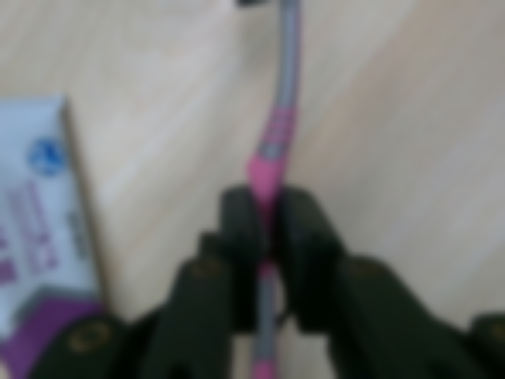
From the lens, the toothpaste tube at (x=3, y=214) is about 4.0 in away.
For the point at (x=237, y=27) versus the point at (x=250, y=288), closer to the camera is the point at (x=250, y=288).
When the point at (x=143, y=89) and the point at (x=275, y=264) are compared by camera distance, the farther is the point at (x=143, y=89).
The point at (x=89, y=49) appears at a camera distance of 4.6 in.
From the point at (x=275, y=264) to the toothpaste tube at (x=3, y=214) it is 3.3 in.
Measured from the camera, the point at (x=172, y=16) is 4.6 in away.
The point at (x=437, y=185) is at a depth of 5.0 in.
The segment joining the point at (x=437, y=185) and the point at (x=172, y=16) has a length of 4.4 in.
